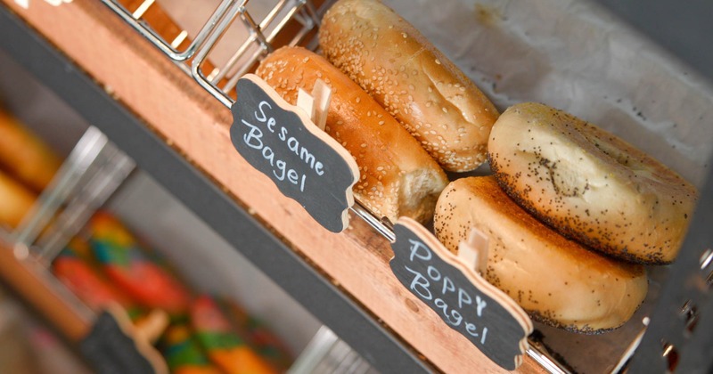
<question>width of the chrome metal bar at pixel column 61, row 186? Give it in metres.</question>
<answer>Approximately 0.017m.</answer>
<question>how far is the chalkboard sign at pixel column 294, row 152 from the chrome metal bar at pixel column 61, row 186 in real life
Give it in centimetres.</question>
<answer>Approximately 47.2cm.</answer>
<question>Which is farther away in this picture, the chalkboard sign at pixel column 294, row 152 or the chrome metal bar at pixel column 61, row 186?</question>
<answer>The chrome metal bar.</answer>
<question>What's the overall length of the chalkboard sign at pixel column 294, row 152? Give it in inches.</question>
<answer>Approximately 3.1in.</answer>
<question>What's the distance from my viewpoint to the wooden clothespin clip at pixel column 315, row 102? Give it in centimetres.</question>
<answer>Approximately 49.6cm.</answer>
